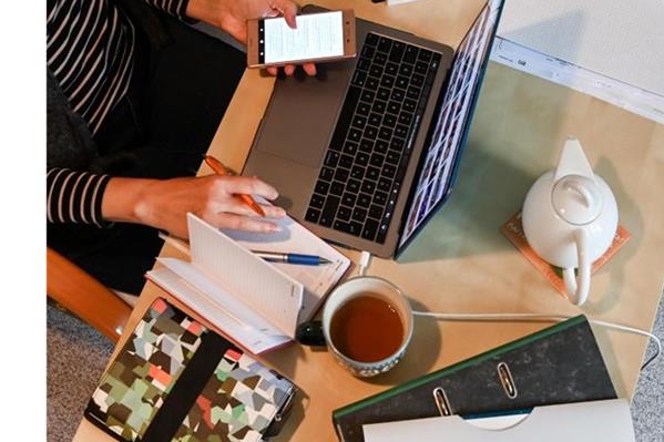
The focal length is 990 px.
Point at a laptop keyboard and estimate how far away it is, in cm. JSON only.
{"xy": [374, 139], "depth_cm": 130.6}
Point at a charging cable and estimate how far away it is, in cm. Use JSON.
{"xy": [518, 316], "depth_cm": 123.8}
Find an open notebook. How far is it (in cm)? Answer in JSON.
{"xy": [249, 280], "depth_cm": 118.6}
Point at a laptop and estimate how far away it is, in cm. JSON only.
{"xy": [376, 134], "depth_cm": 130.8}
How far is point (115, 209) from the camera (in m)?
1.327
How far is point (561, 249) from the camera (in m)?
1.194
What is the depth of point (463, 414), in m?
1.141
